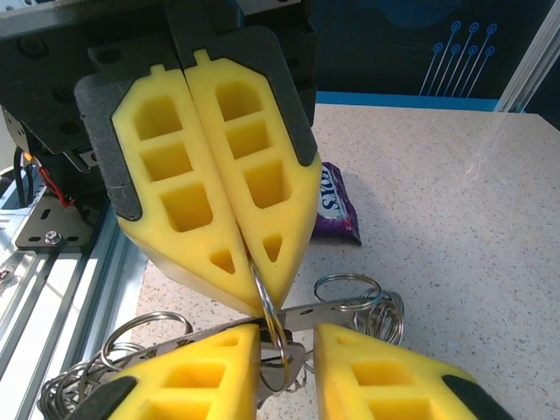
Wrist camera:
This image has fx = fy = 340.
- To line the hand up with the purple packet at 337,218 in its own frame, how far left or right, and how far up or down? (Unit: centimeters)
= 5.8 right, 9.8 down
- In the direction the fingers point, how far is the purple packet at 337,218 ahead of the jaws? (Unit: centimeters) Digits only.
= 26.6
